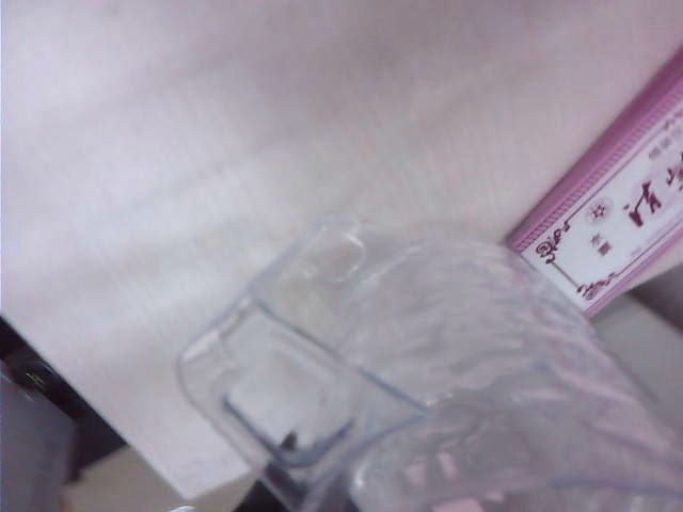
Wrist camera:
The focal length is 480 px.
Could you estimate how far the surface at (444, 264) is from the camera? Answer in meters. 0.180
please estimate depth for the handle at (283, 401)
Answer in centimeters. 18.3
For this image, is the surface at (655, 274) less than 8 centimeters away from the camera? No.
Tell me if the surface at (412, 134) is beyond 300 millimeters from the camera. No.
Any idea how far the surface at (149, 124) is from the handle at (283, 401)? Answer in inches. 4.2
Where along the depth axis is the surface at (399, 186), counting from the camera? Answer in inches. 6.3
